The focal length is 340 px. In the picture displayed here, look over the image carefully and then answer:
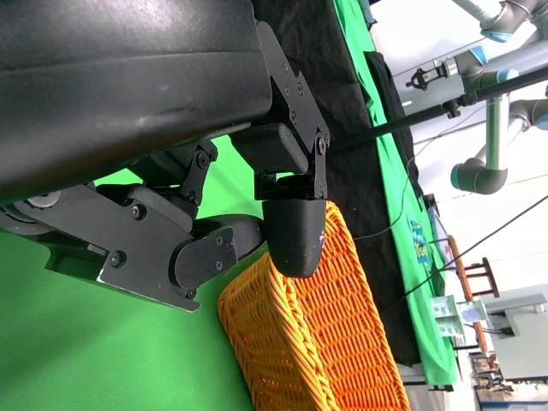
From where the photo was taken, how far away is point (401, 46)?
156.0 centimetres

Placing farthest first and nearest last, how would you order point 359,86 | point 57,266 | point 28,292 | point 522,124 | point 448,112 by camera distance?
point 522,124
point 359,86
point 448,112
point 28,292
point 57,266

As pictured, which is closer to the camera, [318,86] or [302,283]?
[302,283]

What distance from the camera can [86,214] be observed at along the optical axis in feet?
0.233

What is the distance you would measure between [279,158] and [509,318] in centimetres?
146.5

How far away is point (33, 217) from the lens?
0.205 ft

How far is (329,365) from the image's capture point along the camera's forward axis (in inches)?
15.62

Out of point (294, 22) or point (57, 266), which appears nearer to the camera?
point (57, 266)

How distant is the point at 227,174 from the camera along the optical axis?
35.6 centimetres

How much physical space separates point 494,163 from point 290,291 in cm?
128.3

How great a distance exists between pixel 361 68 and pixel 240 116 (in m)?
0.857

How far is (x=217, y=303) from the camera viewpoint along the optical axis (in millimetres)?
285

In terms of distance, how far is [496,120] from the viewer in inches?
45.95

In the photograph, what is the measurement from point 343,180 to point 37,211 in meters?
0.809

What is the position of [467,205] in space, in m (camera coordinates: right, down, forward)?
(0.980, -0.001, 1.737)

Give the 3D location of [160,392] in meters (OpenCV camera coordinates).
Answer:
(-0.077, 0.122, 0.218)

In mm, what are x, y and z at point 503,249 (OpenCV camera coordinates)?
(1121, 218, 1670)

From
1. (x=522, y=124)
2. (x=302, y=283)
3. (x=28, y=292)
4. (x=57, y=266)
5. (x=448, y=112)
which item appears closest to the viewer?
(x=57, y=266)

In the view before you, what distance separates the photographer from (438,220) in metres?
1.542

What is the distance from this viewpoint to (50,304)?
6.97 inches

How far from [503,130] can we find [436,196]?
2.067 feet

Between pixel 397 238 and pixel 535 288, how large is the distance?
2.945 ft

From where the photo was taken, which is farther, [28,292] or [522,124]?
[522,124]
